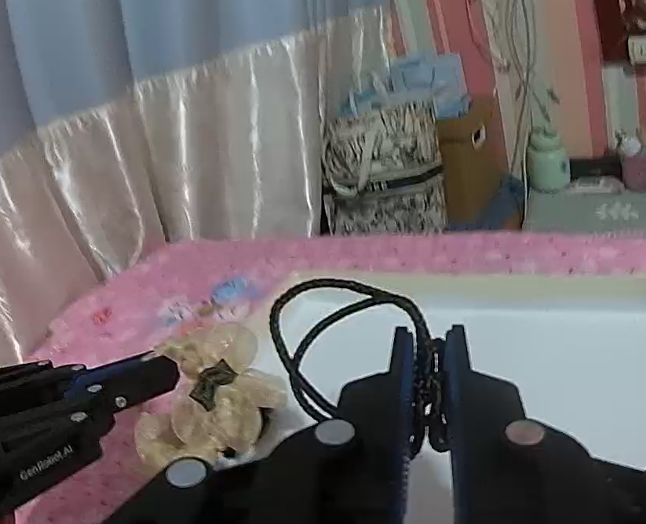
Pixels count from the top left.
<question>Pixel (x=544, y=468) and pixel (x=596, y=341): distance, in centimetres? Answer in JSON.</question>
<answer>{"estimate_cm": 27.4}</answer>
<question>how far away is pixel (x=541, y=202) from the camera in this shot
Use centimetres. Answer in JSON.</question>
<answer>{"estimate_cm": 110.9}</answer>
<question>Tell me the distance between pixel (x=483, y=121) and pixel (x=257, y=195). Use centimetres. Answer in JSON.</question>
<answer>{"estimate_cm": 62.4}</answer>
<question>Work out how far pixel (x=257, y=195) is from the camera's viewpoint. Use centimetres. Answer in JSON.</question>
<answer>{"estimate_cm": 87.9}</answer>
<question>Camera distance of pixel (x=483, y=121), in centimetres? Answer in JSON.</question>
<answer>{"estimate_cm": 113.1}</answer>
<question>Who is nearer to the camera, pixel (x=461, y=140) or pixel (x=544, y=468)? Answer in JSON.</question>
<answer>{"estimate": "pixel (x=544, y=468)"}</answer>
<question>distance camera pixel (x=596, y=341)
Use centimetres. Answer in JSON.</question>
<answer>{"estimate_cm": 29.3}</answer>
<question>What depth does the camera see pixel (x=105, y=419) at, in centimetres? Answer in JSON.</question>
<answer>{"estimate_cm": 17.8}</answer>
